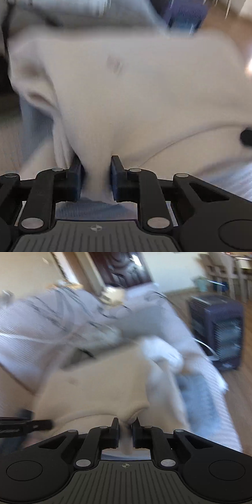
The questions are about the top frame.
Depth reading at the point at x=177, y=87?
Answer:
18.3 cm
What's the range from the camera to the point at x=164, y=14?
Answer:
68.8 cm
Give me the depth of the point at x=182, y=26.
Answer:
76.5 cm
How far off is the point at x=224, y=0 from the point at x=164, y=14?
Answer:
247.6 cm
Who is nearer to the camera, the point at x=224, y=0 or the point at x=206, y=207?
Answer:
the point at x=206, y=207
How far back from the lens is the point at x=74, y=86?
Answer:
14.0 cm
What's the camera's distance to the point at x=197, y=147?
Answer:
16.7 cm
